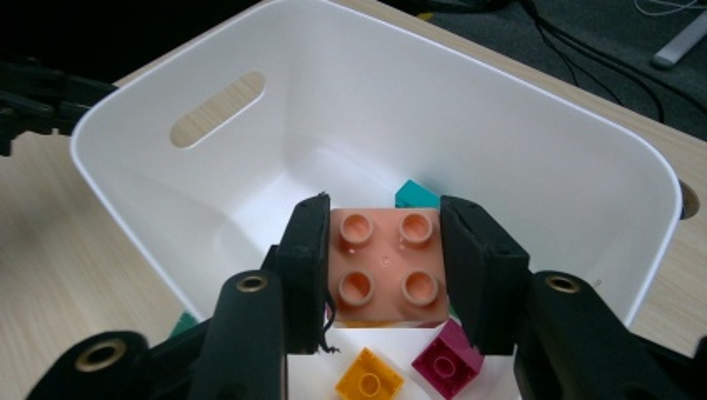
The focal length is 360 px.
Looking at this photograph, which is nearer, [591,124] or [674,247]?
[591,124]

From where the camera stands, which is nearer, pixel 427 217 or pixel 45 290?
pixel 427 217

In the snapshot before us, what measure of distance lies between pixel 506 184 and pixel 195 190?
0.227 metres

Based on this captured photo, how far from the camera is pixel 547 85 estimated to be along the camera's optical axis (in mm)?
397

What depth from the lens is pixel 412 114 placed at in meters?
0.259

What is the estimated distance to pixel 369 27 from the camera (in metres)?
0.231

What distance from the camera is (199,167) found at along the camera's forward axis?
27.2 centimetres

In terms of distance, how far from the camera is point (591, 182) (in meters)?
0.189

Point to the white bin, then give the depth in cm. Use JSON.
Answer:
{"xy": [534, 125], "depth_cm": 19.6}

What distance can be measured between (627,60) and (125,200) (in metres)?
1.723

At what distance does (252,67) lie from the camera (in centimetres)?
26.2

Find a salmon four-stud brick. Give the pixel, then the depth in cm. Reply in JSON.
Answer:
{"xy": [384, 270], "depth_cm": 9.5}

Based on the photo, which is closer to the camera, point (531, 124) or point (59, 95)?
point (531, 124)

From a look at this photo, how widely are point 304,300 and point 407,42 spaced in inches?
7.52

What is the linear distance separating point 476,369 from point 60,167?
437 millimetres

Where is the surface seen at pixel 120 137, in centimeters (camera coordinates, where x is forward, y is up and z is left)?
(21.3, 3.7, 13.7)

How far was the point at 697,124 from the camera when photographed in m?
1.172

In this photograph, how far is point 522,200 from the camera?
9.29 inches

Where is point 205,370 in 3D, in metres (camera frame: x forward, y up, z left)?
(0.049, -0.023, 0.020)
